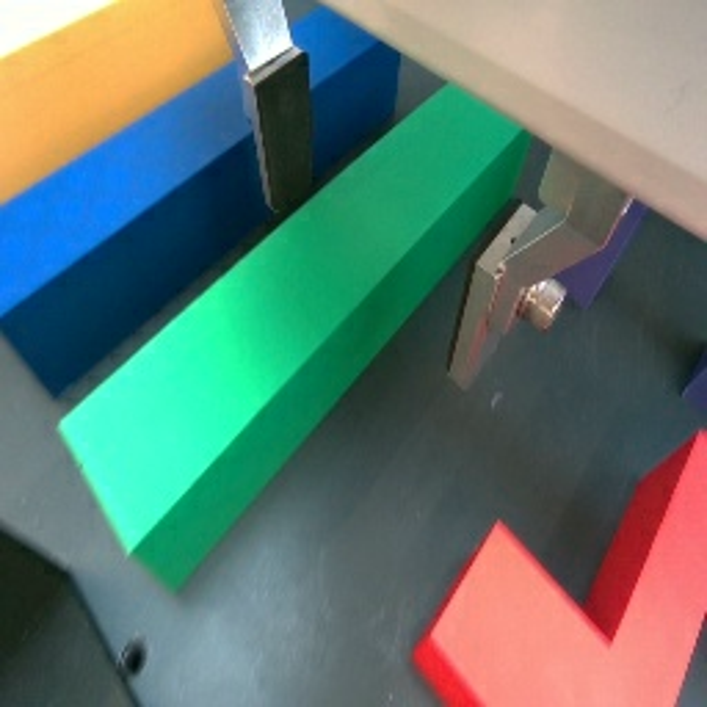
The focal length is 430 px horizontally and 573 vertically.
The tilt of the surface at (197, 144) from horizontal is 1 degree.
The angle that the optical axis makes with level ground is 56 degrees.
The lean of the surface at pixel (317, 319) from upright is 89 degrees.
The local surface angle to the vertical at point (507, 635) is 90 degrees.
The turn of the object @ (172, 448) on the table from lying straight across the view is 46 degrees.
